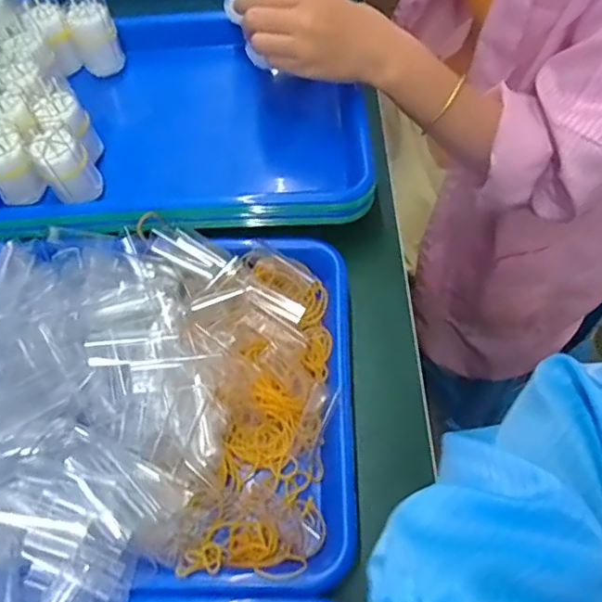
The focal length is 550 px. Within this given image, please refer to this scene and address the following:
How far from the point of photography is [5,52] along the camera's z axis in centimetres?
47.2

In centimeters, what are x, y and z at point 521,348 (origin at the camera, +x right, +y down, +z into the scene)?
(31.9, 6.9, 80.1)

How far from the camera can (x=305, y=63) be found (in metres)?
0.439

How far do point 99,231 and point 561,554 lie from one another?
362mm

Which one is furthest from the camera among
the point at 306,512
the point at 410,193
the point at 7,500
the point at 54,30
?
the point at 410,193

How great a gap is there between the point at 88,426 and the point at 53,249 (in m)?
0.156

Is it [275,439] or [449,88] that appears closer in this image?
[275,439]

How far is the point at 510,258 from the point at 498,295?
69 millimetres

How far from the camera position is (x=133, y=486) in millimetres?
311

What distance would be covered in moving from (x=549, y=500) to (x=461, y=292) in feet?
1.758

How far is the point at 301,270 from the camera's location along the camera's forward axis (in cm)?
43.0

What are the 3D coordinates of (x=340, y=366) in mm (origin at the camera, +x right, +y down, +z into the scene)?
(28, 46, 384)

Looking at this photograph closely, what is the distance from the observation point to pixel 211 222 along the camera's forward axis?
434 millimetres

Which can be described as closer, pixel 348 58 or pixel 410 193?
pixel 348 58

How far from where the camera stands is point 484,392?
102.4 centimetres

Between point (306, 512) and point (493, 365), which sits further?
point (493, 365)

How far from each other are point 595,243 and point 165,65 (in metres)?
0.525

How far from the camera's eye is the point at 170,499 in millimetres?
317

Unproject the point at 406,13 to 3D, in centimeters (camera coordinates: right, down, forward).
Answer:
(12.5, -34.1, 65.9)

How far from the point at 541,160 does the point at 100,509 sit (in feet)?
1.398

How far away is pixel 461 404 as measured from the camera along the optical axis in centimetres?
105.2

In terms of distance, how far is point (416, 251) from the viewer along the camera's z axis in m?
0.732

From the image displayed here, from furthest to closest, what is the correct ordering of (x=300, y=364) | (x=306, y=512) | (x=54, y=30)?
(x=54, y=30) > (x=300, y=364) > (x=306, y=512)
